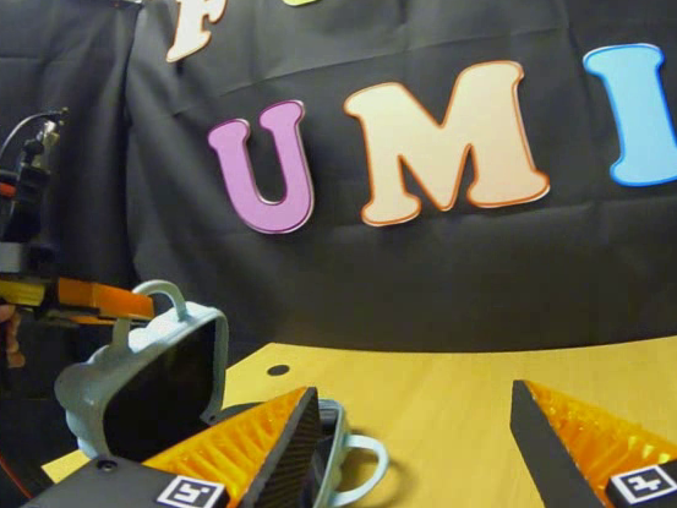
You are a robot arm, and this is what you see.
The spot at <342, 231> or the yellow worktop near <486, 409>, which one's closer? The yellow worktop near <486, 409>
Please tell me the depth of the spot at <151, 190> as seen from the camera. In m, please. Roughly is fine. 1.02 m
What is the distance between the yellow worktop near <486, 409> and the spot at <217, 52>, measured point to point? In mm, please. 1126 mm
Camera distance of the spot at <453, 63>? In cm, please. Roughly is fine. 67 cm
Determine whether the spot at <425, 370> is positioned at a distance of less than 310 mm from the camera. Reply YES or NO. NO
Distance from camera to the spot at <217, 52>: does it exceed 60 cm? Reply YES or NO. YES
